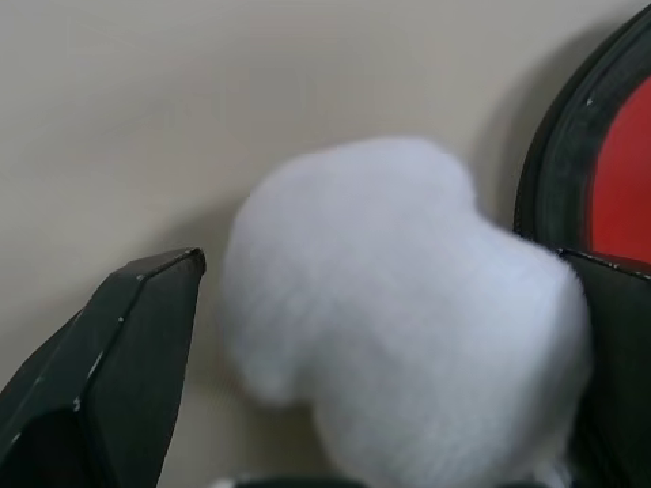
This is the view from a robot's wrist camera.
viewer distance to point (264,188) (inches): 3.7
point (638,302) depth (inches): 2.9
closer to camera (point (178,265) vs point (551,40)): point (178,265)
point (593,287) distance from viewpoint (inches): 3.3
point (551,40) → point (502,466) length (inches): 4.5
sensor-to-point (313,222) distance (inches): 3.3
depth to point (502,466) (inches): 3.1
